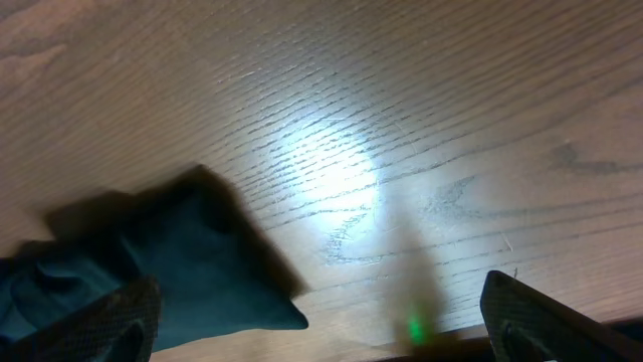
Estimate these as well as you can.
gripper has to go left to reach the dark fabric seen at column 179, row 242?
yes
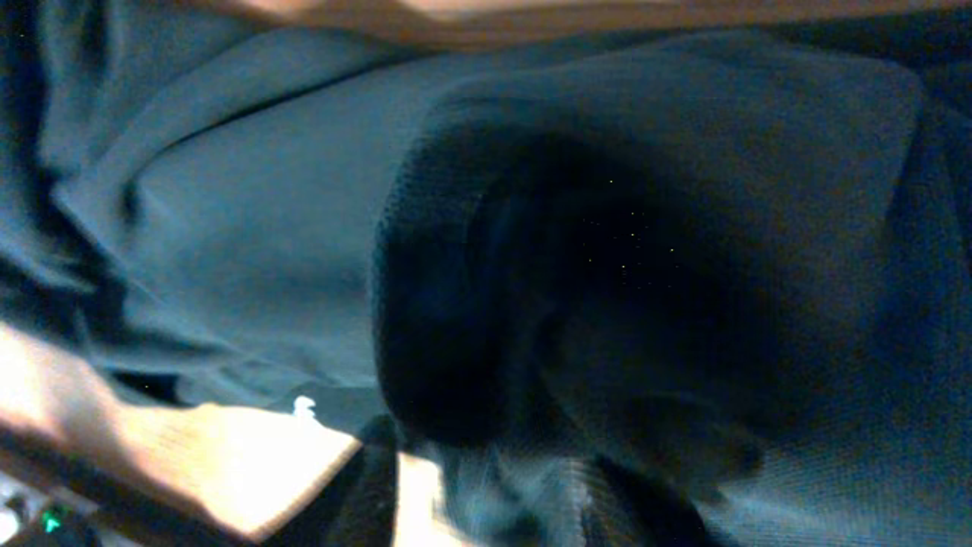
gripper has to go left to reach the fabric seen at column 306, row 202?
yes
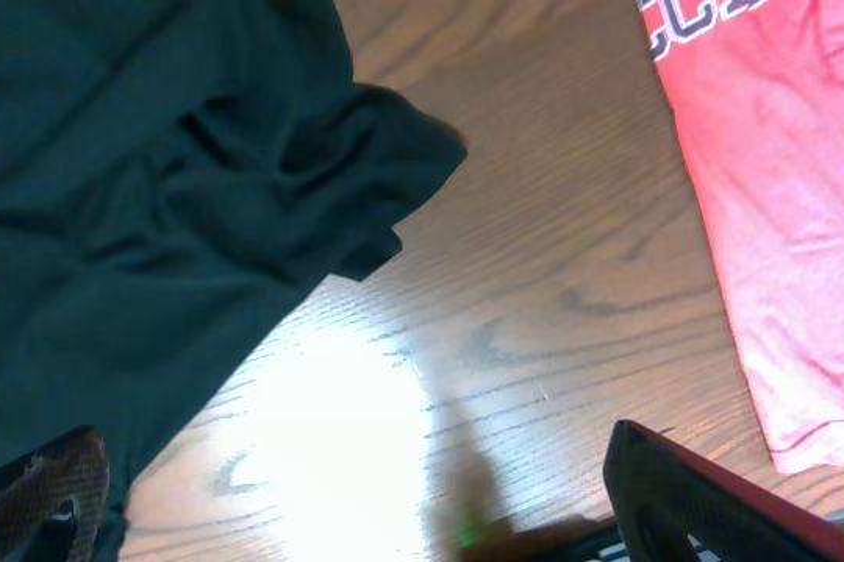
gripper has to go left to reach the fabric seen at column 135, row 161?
yes
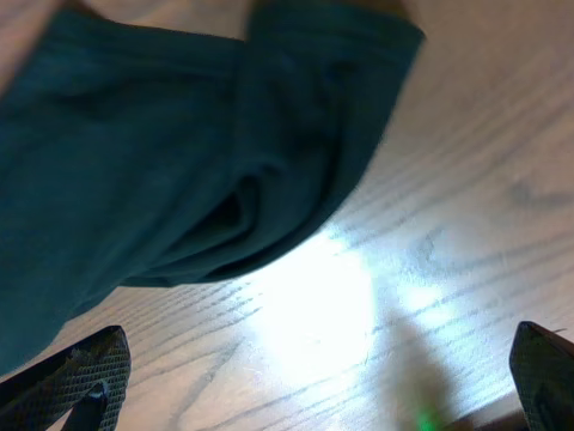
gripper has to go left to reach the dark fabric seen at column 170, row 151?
yes
